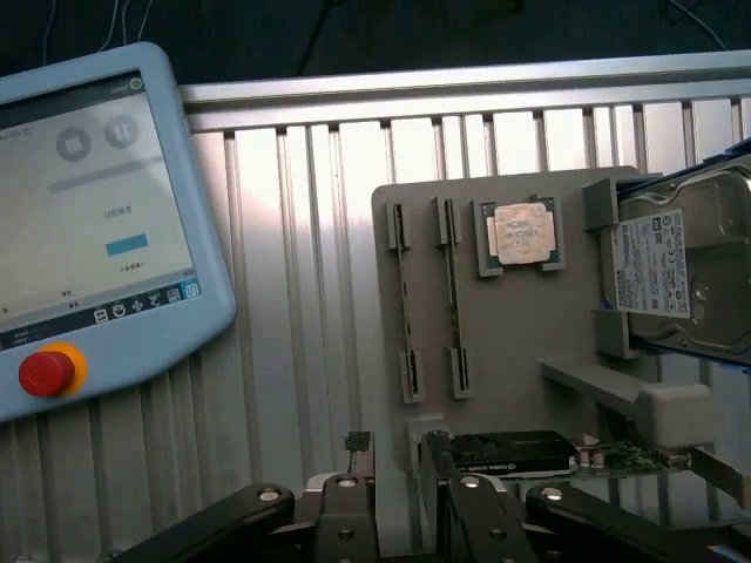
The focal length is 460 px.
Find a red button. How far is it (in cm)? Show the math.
Pixel: (45, 372)
Opposite edges: (46, 352), (46, 395)
Apparent size = 395 - 352 = 43 px
Real size: about 2.7 cm
Distance from the camera = focal length * real size / apparent size = 460 * 2.7 / 43 = 28.9 cm
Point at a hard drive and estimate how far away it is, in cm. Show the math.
Pixel: (676, 255)
Opposite edges: (675, 175), (675, 350)
Apparent size = 350 - 175 = 175 px
Real size: about 10.4 cm
Distance from the camera = focal length * real size / apparent size = 460 * 10.4 / 175 = 27.3 cm
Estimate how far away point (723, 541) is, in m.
0.35
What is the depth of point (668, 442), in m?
0.22
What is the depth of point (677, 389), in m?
0.22
